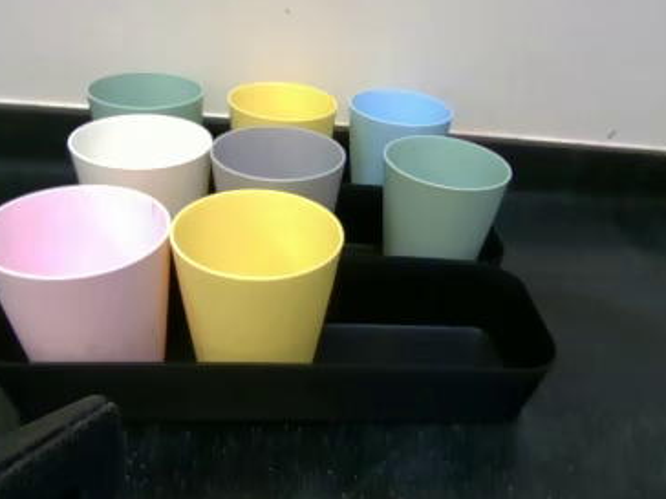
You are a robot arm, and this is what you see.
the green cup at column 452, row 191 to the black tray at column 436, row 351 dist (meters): 0.089
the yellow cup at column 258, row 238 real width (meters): 0.063
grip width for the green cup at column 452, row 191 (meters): 0.065
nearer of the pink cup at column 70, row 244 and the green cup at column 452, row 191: pink cup
